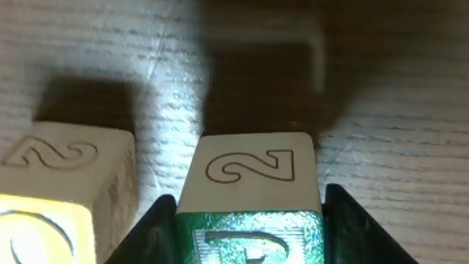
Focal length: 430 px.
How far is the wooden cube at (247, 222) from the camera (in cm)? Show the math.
Real size ≈ 2.8 cm
Edges: (178, 224), (322, 220)
Size in the image = √((322 - 178)² + (224 - 220)²) = 144 px
Distance from the camera = focal length × real size / size in the image = 430 × 2.8 / 144 = 8.4 cm
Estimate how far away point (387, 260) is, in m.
0.06
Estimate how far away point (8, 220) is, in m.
0.09
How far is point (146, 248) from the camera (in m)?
0.07
